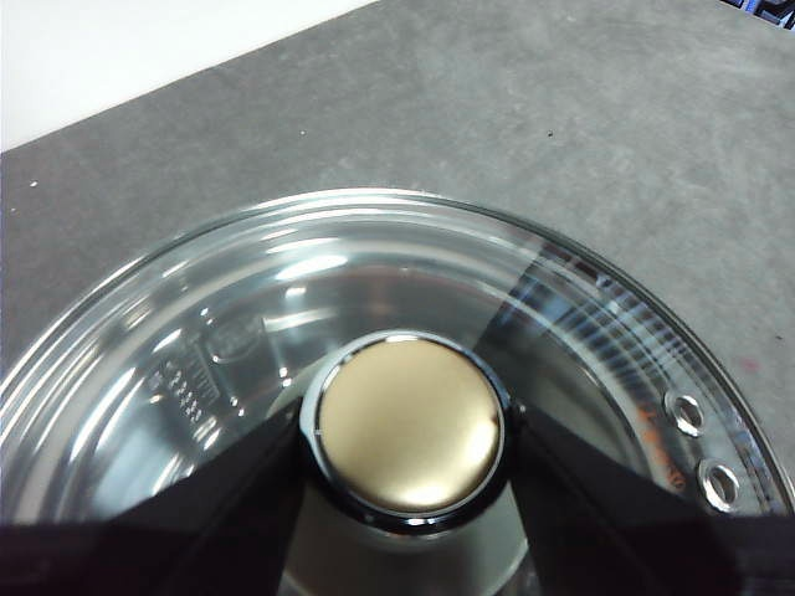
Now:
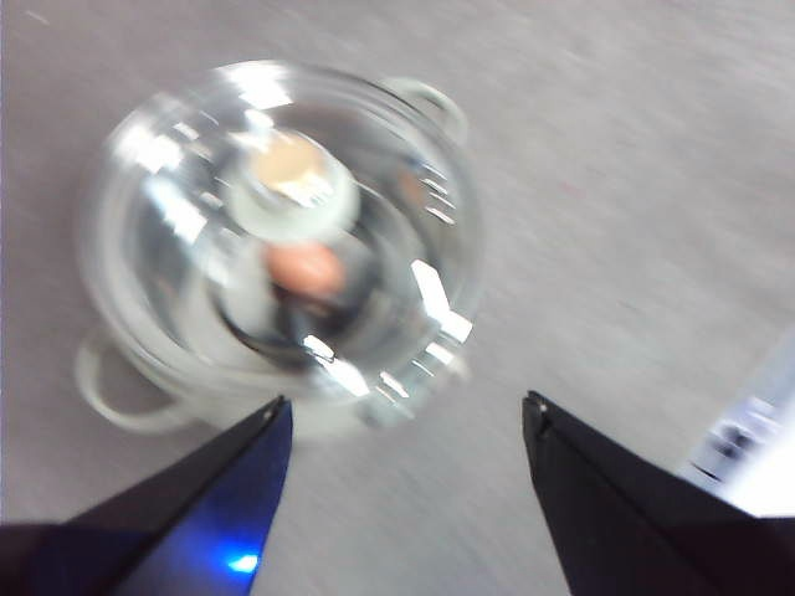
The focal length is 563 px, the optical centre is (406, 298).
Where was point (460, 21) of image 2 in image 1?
[551, 160]
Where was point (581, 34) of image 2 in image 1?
[704, 164]
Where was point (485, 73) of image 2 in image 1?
[594, 217]
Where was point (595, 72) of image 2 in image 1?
[736, 207]
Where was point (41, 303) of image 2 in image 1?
out of view
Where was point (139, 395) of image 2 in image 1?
out of view
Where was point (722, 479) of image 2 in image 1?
out of view
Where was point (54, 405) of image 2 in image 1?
out of view
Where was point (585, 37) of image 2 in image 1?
[710, 168]
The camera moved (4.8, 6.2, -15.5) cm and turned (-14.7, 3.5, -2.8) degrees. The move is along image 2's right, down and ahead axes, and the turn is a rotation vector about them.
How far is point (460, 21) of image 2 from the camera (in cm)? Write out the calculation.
In image 1: (551, 160)
Lens distortion: small
Corrected for the turn = (551, 160) rotated by (14.7, -3.5, 2.8) degrees = (538, 4)
Disparity in x = 538 − 460 = 78 px
Pixels from centre = 538 − 406 = 132 px
Depth = (focal length × move right − pixels from centre × move ahead) / disparity = (563 × 4.8 − 132 × (-15.5)) / 78 = (2702.4 − (-2046)) / 78 = 4748.4 / 78 = 60.9 cm
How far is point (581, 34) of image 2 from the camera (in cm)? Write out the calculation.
In image 1: (704, 164)
Lens distortion: small
Corrected for the turn = (704, 164) rotated by (14.7, -3.5, 2.8) degrees = (697, 21)
Disparity in x = 697 − 581 = 116 px
Pixels from centre = 697 − 406 = 291 px
Depth = (focal length × move right − pixels from centre × move ahead) / disparity = (563 × 4.8 − 291 × (-15.5)) / 116 = (2702.4 − (-4510.5)) / 116 = 7212.9 / 116 = 62.2 cm
